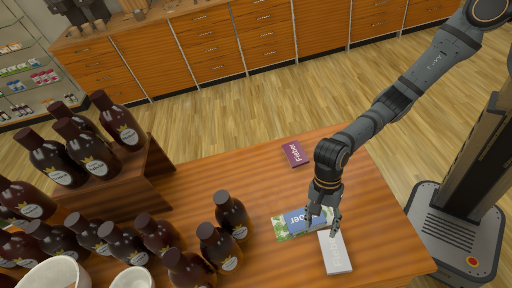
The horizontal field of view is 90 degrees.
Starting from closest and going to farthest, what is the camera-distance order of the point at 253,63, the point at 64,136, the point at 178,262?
the point at 178,262 < the point at 64,136 < the point at 253,63

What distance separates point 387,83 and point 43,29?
12.247ft

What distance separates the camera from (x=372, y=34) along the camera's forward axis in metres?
2.853

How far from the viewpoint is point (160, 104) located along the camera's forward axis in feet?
10.079

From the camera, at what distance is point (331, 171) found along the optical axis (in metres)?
0.579

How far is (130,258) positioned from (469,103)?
2.619m

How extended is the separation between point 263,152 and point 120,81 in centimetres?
244.1

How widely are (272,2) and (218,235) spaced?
242.6 cm

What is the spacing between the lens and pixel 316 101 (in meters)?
2.530

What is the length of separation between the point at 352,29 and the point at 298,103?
3.478 feet

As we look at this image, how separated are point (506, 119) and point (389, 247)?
63.0 cm

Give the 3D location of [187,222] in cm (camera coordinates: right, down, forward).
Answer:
(-24.2, 27.8, 91.0)

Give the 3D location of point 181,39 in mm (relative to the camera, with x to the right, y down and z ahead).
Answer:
(-753, -1056, 2597)

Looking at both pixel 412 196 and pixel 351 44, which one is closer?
pixel 412 196

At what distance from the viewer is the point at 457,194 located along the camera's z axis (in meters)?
1.233

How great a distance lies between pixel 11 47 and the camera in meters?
2.701

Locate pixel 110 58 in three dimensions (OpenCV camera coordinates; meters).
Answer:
(-1.489, -0.875, 2.630)

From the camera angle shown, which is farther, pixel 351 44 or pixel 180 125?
pixel 351 44

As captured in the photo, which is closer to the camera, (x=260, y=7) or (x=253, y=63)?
(x=260, y=7)

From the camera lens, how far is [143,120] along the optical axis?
9.591 ft

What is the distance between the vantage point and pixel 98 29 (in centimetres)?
246.9

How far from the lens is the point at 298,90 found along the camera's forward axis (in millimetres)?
2705

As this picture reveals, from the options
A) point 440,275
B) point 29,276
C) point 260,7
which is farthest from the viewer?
point 260,7
